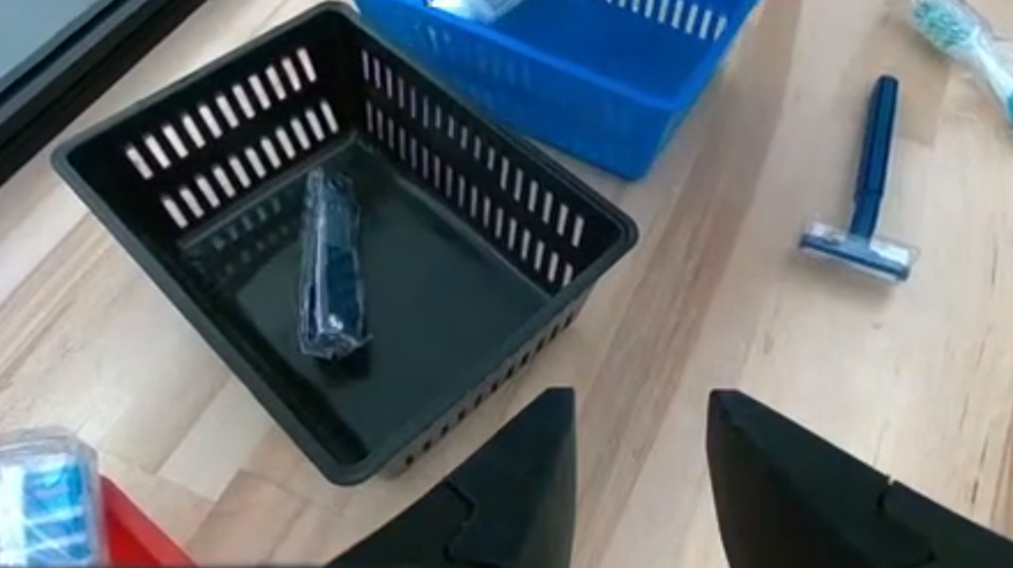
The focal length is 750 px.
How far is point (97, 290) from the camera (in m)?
0.270
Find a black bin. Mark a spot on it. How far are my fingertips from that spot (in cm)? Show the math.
Where the fingertips would meet: pixel (646, 429), depth ~ 11.0 cm
Black bin: pixel (438, 410), depth ~ 20.1 cm
Forward = object depth - fingertip depth = 20.1 - 11.0 = 9.1 cm
Right of the fingertips ~ -4.7 cm
Down from the fingertips ~ 1.1 cm
Distance = sqrt(forward**2 + right**2 + down**2) = sqrt(9.1**2 + (-4.7)**2 + 1.1**2) = 10.3 cm
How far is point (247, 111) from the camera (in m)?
0.273
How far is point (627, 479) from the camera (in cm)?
24.1
